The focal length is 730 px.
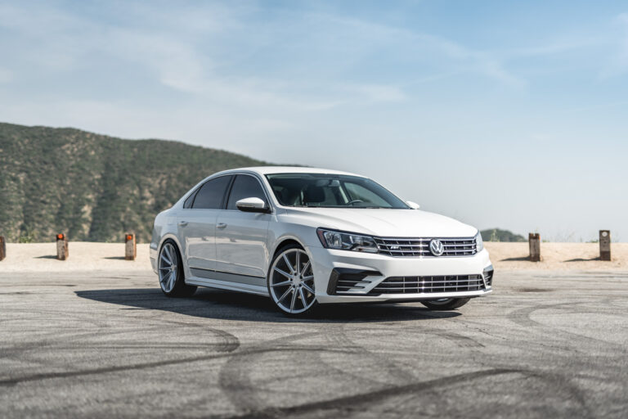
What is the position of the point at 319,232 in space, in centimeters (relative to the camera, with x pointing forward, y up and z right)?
(788, -25, 6)

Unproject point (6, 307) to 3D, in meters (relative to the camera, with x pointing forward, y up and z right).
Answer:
(9.45, -1.26, -3.97)

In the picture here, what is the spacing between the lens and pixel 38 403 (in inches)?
168

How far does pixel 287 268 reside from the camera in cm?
840

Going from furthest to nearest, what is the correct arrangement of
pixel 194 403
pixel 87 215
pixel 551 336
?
pixel 87 215 > pixel 551 336 > pixel 194 403

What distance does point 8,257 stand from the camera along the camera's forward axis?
23.6m

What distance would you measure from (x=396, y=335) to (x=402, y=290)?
0.99 meters

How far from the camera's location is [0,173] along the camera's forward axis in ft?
240

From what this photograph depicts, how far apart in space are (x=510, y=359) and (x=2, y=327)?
5.08 meters

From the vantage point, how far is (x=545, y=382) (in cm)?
479

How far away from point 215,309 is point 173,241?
205cm

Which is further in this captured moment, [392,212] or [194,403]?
[392,212]

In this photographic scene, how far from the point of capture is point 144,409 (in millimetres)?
4121

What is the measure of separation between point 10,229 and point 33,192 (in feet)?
31.9

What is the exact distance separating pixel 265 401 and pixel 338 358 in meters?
1.41

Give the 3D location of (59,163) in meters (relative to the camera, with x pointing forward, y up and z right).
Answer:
(79.44, 5.02, -27.67)

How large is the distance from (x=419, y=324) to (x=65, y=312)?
4.24 m

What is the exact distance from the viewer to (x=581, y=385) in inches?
185

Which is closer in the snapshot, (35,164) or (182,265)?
(182,265)

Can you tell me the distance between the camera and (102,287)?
508 inches

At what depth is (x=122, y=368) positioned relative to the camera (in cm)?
527

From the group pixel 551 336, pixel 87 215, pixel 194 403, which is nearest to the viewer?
pixel 194 403

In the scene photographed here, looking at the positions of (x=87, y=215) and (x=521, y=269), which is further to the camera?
(x=87, y=215)
